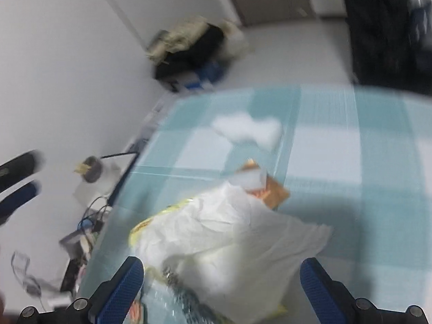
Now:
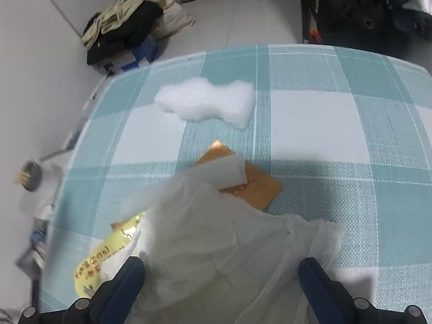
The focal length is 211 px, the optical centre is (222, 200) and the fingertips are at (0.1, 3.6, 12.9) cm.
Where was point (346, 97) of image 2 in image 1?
[354, 134]
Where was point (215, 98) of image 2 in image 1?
[253, 129]
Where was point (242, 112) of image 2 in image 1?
[270, 141]
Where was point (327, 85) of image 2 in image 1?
[340, 124]
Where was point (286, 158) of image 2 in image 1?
[297, 176]
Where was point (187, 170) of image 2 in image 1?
[227, 176]
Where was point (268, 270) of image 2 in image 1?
[265, 247]
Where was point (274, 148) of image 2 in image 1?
[289, 168]
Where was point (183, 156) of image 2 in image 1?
[226, 167]
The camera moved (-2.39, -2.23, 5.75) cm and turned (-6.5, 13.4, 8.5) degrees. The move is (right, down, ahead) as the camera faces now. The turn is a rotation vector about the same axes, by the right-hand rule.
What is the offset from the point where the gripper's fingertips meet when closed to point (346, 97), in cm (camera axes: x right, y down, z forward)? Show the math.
Match in image 1: (354, 134)
Lens distortion: significant, but it mostly cancels in the depth
Without the rotation = (354, 134) rotated by (6.5, -13.4, -8.5) degrees = (286, 101)
Parallax in x = 286 - 346 = -60 px
Pixels from centre = 286 - 222 = 64 px
Depth = (focal length * move right - pixels from centre * move ahead) / parallax = (211 * (-2.39) - 64 * 5.75) / (-60) = (-504.29 - 368) / (-60) = -872.29 / (-60) = 14.5 cm
Right of the camera: about 10.8 cm
Down from the camera: about -9.0 cm
From the fingertips = (right, down, depth) - fingertips = (10.8, -9.0, 14.5) - (0.1, 3.6, 12.9) = (10.7, -12.6, 1.6) cm
Between the fingers? no
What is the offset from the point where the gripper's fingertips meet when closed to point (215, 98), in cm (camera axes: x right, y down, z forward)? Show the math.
Match in image 1: (253, 129)
Lens distortion: significant, but it mostly cancels in the depth
Without the rotation = (253, 129) rotated by (6.5, -13.4, -8.5) degrees = (191, 101)
Parallax in x = 191 - 215 = -24 px
Pixels from centre = 191 - 222 = -31 px
Depth = (focal length * move right - pixels from centre * move ahead) / parallax = (211 * (-2.39) - (-31) * 5.75) / (-24) = (-504.29 - (-178.25)) / (-24) = -326.04 / (-24) = 13.6 cm
Right of the camera: about -0.5 cm
Down from the camera: about -7.2 cm
From the fingertips = (right, down, depth) - fingertips = (-0.5, -7.2, 13.6) - (0.1, 3.6, 12.9) = (-0.6, -10.8, 0.7) cm
Between the fingers? no
